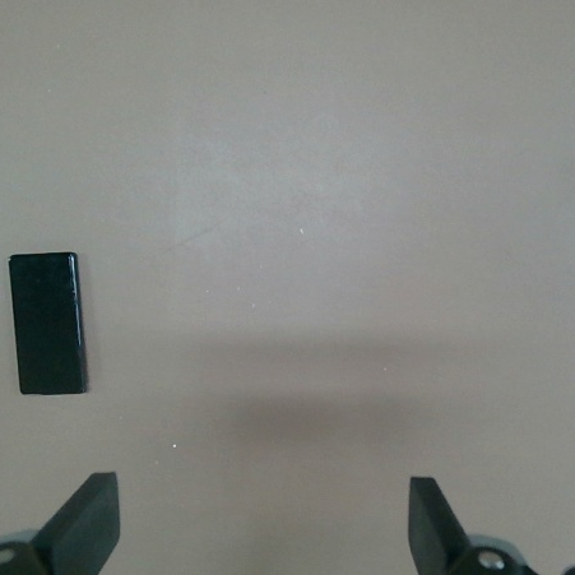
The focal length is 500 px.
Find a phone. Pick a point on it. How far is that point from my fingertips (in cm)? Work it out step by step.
Where the fingertips would meet: at (269, 487), depth ≈ 16.4 cm
Phone: at (45, 283), depth ≈ 53.6 cm
Ahead = object depth − fingertip depth = 53.6 − 16.4 = 37.2 cm
Right of the fingertips ≈ -26.9 cm
Down from the fingertips ≈ -8.6 cm
Straight-line distance = √(ahead² + right² + down²) = √(37.2² + (-26.9)² + (-8.6)²) = 46.7 cm
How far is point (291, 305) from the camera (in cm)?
55.2
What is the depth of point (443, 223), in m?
0.545
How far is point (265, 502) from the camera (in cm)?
57.8
